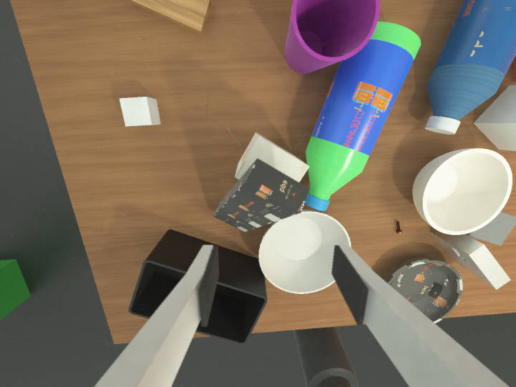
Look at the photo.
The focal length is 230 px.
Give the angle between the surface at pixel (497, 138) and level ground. 90 deg.
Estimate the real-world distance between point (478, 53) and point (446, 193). 6.9 inches.
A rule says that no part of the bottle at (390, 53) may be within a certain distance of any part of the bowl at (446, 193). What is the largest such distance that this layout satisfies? 3.0 inches.
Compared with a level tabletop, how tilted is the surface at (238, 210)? 55 deg.
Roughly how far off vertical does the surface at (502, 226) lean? 90 deg.
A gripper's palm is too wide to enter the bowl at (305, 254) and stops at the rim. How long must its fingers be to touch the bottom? 1.6 inches.
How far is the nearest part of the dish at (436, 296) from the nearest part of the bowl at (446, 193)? 2.0 inches.
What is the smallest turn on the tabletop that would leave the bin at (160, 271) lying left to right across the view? 22 deg.
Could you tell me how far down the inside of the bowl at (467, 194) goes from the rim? 1.8 inches.
